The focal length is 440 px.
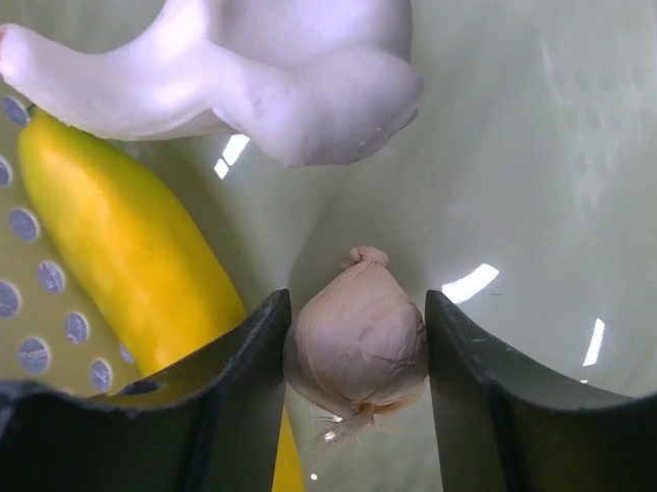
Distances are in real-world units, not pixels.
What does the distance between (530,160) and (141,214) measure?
4.73 inches

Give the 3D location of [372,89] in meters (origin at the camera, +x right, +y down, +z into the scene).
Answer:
(0.011, -0.038, 0.107)

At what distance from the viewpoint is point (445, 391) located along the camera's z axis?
0.103 metres

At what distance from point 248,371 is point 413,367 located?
49 millimetres

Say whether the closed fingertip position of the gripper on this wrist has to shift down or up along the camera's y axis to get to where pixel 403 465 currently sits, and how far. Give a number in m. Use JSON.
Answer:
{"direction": "down", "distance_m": 0.068}

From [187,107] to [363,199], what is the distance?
0.064 m

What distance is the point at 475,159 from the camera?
144 mm

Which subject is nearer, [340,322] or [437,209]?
[340,322]

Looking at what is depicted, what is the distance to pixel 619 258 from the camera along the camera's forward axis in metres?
0.150

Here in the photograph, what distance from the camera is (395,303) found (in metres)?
0.121

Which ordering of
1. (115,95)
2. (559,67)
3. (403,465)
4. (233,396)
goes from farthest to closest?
(403,465)
(559,67)
(115,95)
(233,396)

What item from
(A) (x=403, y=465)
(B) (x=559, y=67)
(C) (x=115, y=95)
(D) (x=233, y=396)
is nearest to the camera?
(D) (x=233, y=396)

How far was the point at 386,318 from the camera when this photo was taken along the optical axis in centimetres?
11.7

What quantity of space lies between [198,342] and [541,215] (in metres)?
0.118

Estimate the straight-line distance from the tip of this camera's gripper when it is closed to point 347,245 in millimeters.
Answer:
20

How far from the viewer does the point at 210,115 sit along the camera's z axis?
0.358 ft

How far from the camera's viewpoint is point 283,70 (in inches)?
4.15

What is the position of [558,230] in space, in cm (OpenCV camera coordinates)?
(8.1, -0.6, 14.9)

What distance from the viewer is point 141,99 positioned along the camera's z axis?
0.106 meters

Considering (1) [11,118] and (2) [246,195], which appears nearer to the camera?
(1) [11,118]

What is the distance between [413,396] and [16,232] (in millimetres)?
110

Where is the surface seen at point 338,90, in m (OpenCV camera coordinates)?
(0.002, -0.037, 0.105)

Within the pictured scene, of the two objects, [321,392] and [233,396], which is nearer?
[233,396]

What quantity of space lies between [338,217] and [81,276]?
76 millimetres

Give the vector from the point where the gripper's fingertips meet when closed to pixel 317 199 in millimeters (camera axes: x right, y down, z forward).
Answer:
(-14, -35, 1)

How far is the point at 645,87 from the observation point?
5.39 inches

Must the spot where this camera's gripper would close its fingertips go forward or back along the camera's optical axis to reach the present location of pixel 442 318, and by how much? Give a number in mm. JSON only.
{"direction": "back", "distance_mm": 36}
